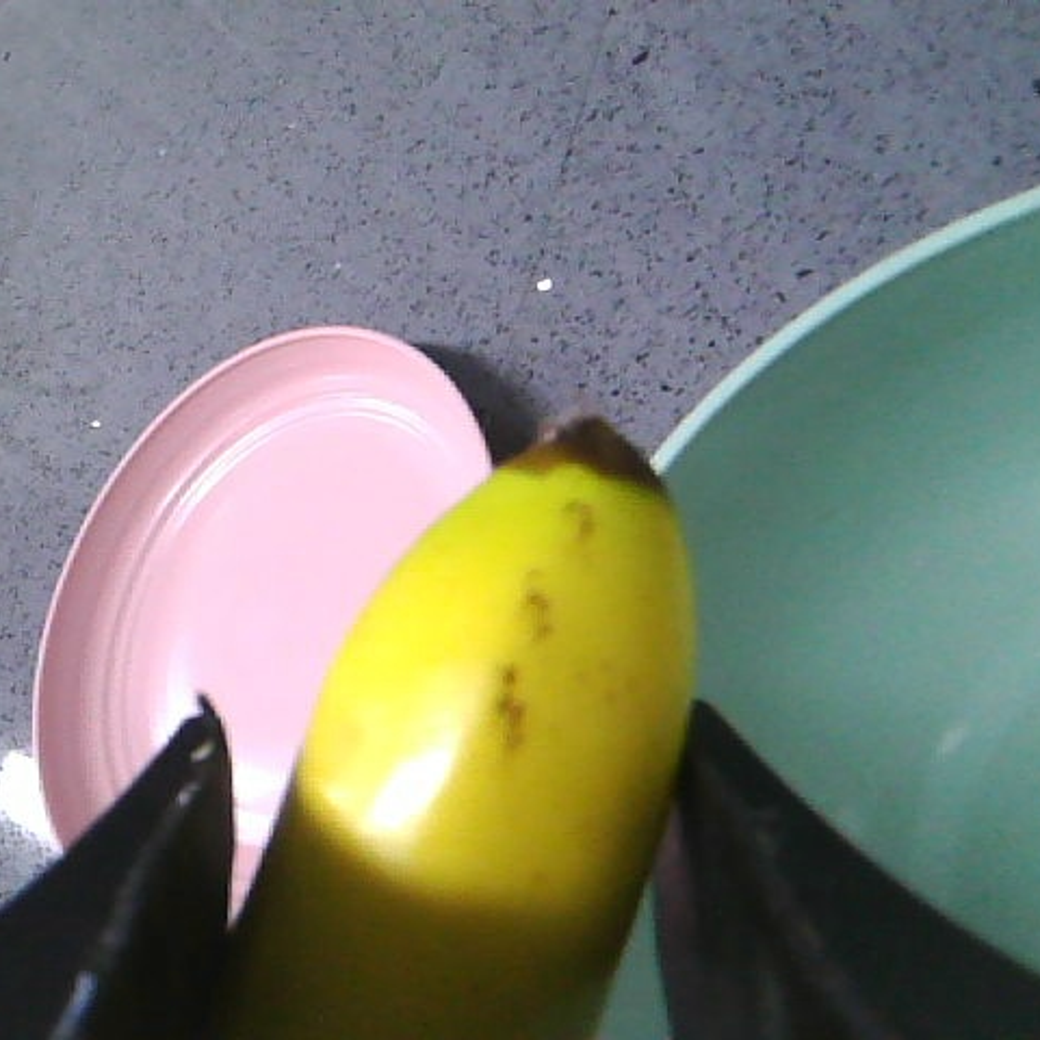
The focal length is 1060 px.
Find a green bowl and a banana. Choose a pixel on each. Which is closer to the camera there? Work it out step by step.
Green bowl: pixel (889, 482), depth ≈ 19.5 cm
Banana: pixel (445, 893), depth ≈ 8.6 cm
Depths: 8.6 < 19.5
Closer: banana
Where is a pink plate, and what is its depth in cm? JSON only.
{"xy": [252, 518], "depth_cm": 38.0}
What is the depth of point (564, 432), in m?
0.108
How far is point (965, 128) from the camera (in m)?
0.279
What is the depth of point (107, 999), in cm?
7.4
